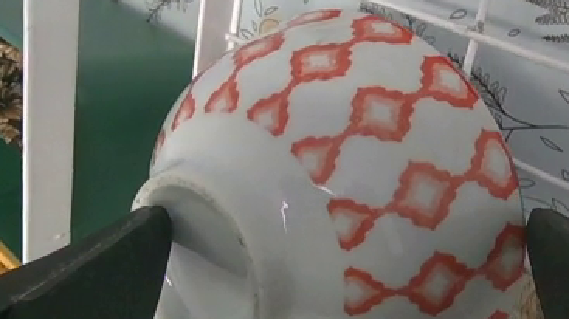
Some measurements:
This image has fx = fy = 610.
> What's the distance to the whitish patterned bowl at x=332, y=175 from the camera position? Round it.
approx. 13 cm
